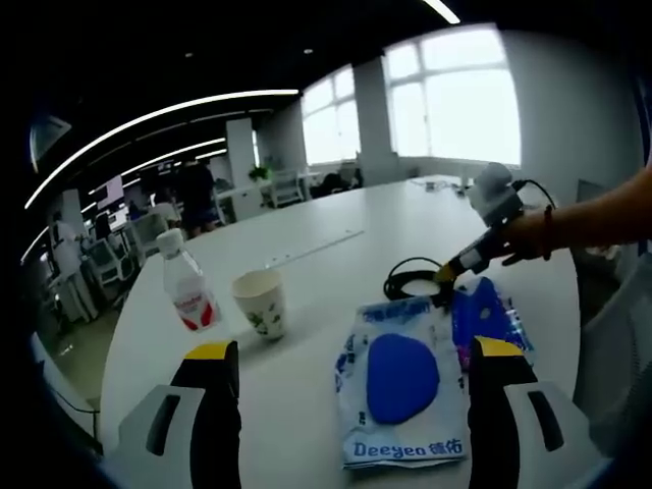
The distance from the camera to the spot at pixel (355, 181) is 9 ft.
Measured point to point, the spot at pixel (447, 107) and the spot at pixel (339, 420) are 9 ft apart.
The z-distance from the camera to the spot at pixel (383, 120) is 9 ft.
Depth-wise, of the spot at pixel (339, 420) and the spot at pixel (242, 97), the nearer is the spot at pixel (339, 420).
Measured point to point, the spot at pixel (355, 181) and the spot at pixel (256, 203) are 5 ft apart.
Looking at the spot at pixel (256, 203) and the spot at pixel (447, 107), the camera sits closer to the spot at pixel (447, 107).
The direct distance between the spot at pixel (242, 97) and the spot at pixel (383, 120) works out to 11 ft.
